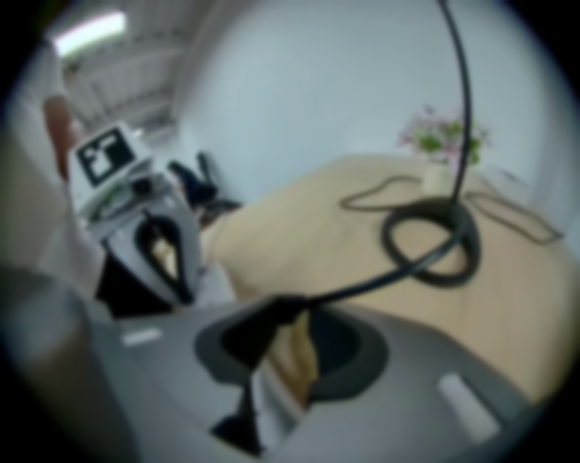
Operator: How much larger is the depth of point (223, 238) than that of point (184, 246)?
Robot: About 14.8 cm
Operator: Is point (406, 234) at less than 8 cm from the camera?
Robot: No
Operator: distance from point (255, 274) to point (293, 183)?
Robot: About 35.9 cm
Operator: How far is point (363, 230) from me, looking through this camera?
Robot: About 19.7 cm
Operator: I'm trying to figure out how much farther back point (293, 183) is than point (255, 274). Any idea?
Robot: About 27.7 cm
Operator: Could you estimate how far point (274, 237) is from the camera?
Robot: About 23.4 cm
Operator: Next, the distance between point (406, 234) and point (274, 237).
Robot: About 20.8 cm
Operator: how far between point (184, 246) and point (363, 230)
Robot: About 23.6 cm
